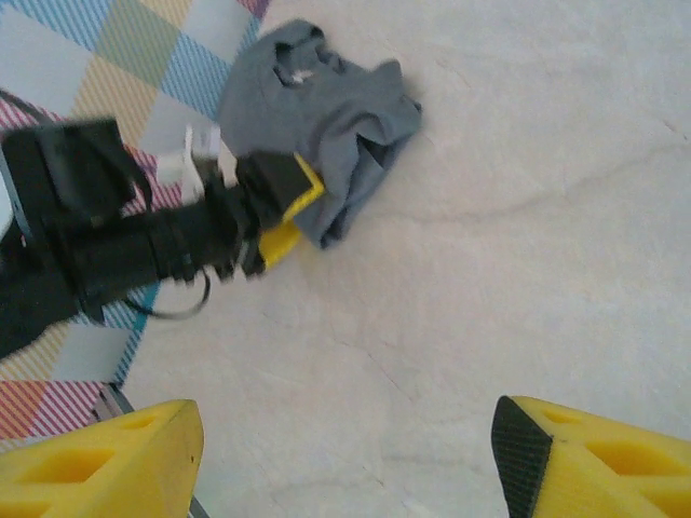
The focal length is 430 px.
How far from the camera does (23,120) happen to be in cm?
48.5

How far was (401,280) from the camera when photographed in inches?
13.77

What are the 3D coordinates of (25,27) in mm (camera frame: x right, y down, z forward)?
(-349, -259, 467)

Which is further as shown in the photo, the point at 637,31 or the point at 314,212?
the point at 314,212

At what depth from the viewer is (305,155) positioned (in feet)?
1.312

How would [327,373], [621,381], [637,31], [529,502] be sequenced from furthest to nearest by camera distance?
[327,373] > [637,31] > [621,381] > [529,502]

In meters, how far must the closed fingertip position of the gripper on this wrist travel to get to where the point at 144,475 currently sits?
0.041

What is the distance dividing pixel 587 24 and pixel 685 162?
12.7 cm

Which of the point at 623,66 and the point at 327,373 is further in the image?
the point at 327,373

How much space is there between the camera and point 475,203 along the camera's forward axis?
12.72 inches

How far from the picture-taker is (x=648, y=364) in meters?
0.234

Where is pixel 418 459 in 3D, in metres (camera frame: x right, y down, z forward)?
(0.056, 0.143, 0.304)

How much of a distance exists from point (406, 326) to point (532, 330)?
95mm

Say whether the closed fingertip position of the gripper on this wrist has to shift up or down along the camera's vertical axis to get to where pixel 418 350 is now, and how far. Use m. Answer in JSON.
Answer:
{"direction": "down", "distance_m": 0.034}

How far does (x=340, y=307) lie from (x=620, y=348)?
21.4 cm

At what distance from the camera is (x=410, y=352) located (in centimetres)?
32.9

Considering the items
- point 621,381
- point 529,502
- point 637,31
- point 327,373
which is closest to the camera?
point 529,502

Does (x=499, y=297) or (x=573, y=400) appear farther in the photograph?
(x=499, y=297)

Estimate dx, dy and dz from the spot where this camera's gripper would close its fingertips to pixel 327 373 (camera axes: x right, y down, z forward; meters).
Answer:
(-0.013, 0.065, 0.283)

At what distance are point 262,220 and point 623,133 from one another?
24.9 cm

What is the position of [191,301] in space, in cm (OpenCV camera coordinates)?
(-19.0, 5.3, 54.1)

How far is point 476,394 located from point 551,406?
220 millimetres

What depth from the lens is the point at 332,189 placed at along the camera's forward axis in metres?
0.367

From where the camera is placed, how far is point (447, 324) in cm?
31.5

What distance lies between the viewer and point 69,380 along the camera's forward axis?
60.4 cm

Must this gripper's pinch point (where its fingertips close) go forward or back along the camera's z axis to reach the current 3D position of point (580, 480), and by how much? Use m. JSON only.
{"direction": "back", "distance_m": 0.032}

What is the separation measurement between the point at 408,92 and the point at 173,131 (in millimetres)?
375
